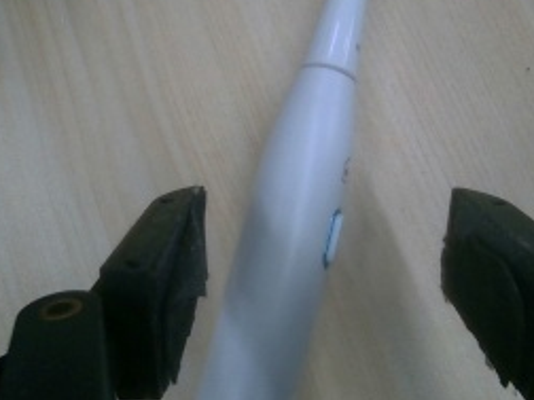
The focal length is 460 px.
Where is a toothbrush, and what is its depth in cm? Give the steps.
Location: (295, 216)
Edge pixels: (256, 181), (340, 203)
Apparent size = sqrt((340 - 256)^2 + (203 - 181)^2) = 87 px
Physical size ≈ 2.2 cm
Distance = focal length * physical size / apparent size = 460 * 2.2 / 87 = 11.6 cm
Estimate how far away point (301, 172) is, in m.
0.115
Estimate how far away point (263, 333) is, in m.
0.110
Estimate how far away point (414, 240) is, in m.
0.135
